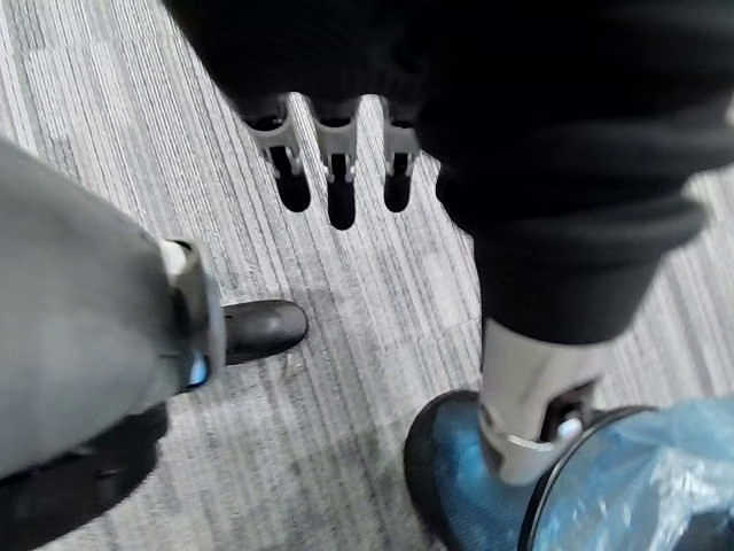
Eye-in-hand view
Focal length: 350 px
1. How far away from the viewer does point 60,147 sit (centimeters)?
40.5
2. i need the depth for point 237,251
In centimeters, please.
43.6
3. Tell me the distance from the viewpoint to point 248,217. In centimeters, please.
44.8
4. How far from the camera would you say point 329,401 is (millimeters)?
444
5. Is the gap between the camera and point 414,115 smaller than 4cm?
No
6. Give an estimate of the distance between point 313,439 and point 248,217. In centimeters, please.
29.3
